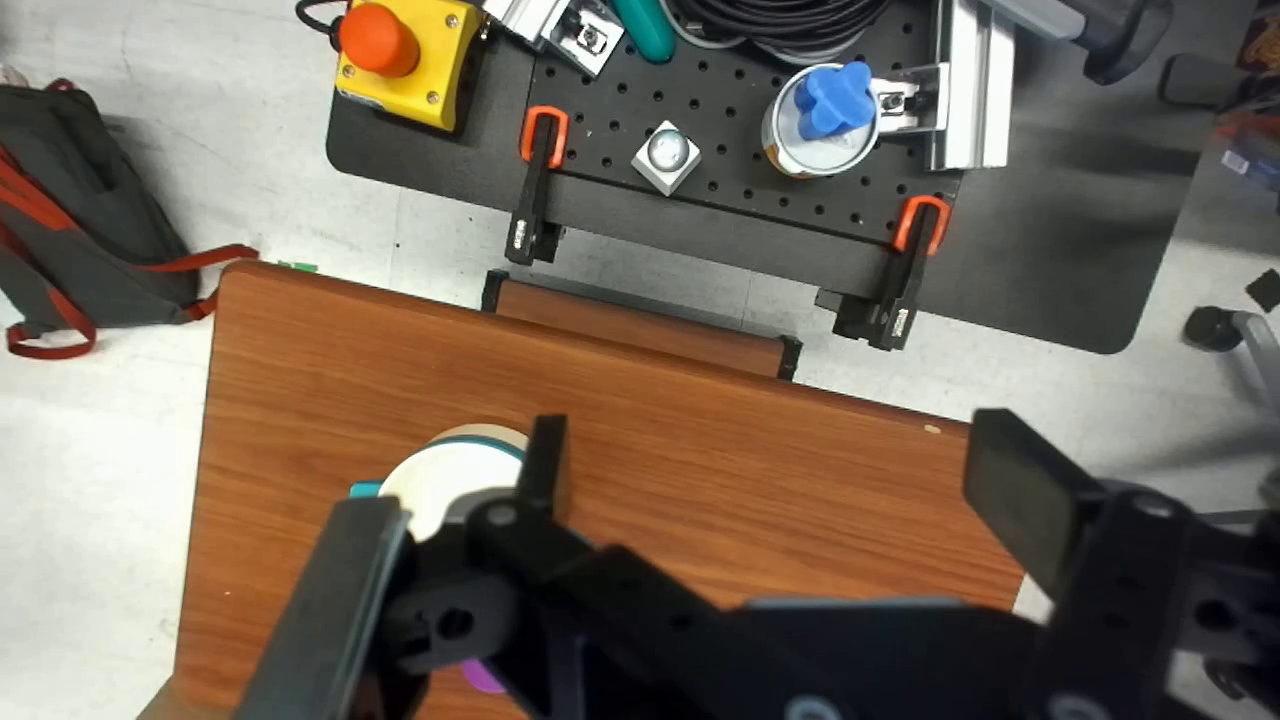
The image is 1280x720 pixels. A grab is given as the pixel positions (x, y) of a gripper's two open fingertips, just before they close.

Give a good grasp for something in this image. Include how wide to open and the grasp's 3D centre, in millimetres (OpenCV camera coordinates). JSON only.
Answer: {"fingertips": [[513, 180], [563, 191]], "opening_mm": 36, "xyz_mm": [-74, -125, 516]}

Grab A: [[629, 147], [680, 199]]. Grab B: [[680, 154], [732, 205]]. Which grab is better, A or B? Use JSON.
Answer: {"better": "A", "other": "finger_hits_object"}

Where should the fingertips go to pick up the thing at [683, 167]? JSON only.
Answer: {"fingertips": [[638, 131], [696, 189]]}

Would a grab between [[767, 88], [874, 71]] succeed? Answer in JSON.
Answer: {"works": true}

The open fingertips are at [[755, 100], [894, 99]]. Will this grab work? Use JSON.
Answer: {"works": true}

